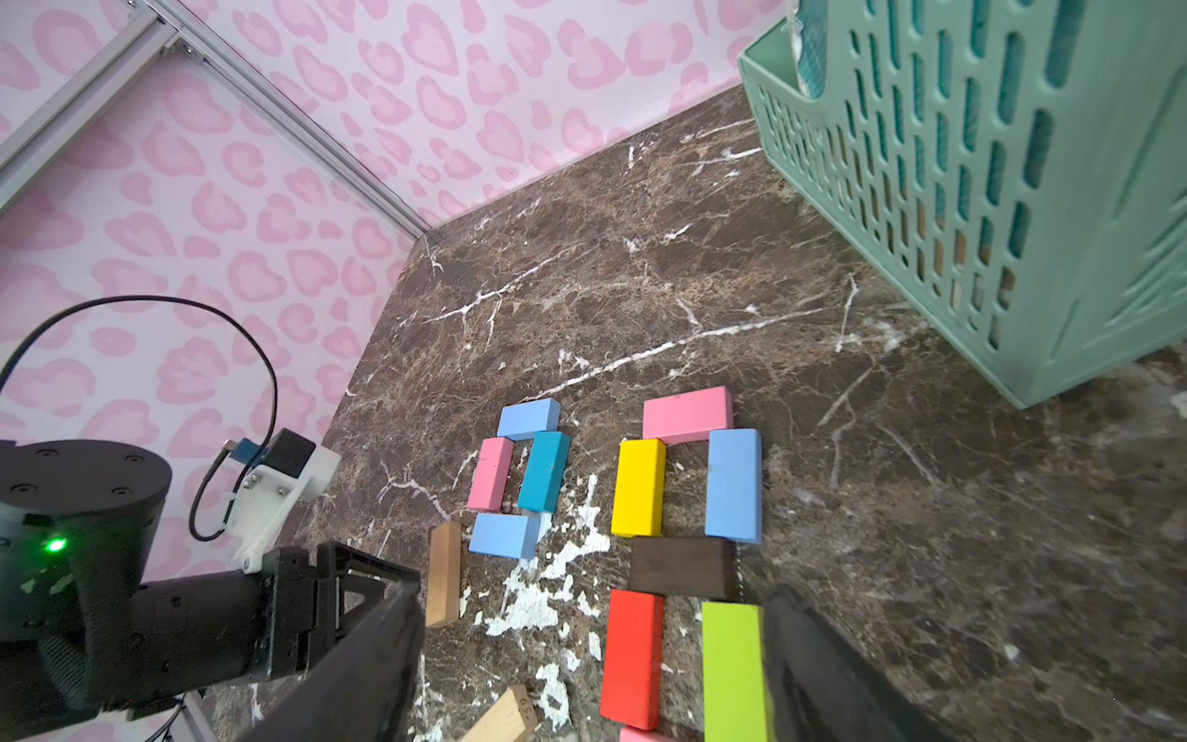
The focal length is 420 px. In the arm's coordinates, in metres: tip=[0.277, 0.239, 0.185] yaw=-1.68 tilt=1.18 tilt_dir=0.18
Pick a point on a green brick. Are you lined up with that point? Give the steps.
Green brick: pixel (731, 669)
Going straight down, the gripper lands at: (785, 659)
Gap right in the picture ≈ -0.024 m
Gap up in the picture ≈ -0.005 m
Picture right, in the arm's axes = (cos(yaw), sin(yaw)) = (cos(-1.68), sin(-1.68)) = (-0.109, -0.994)
Picture up, in the arm's axes = (-sin(yaw), cos(yaw)) = (0.994, -0.109)
Move = gap right × picture right + gap up × picture up = -0.024 × (-0.109, -0.994) + (-0.005) × (0.994, -0.109) = (-0.002, 0.024) m
Goal = tip + move = (0.277, 0.239) + (-0.002, 0.024) = (0.275, 0.263) m
Distance to move = √((-0.002)² + 0.024²) = 0.024 m
Lined up (within 0.02 m)? 0.024 ≥ 0.02, so no
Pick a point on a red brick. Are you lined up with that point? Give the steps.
Red brick: pixel (633, 655)
Going straight down, the gripper lands at: (785, 659)
Gap right in the picture ≈ -0.079 m
Gap up in the picture ≈ 0.002 m
Picture right, in the arm's axes = (cos(yaw), sin(yaw)) = (cos(-1.68), sin(-1.68)) = (-0.109, -0.994)
Picture up, in the arm's axes = (-sin(yaw), cos(yaw)) = (0.994, -0.109)
Move = gap right × picture right + gap up × picture up = -0.079 × (-0.109, -0.994) + 0.002 × (0.994, -0.109) = (0.011, 0.078) m
Goal = tip + move = (0.277, 0.239) + (0.011, 0.078) = (0.288, 0.317) m
Distance to move = √(0.011² + 0.078²) = 0.079 m
Lined up (within 0.02 m)? 0.079 ≥ 0.02, so no
